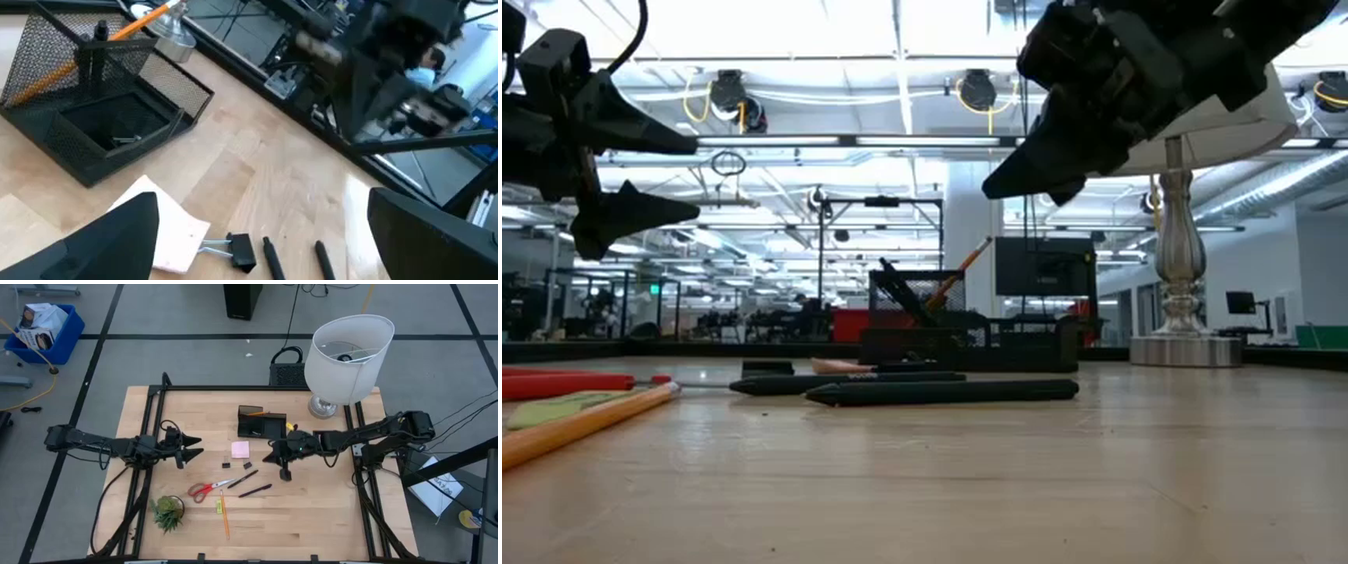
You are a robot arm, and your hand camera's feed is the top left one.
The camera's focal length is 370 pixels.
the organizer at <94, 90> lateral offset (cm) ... left: 12.7
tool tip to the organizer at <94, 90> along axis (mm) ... 218
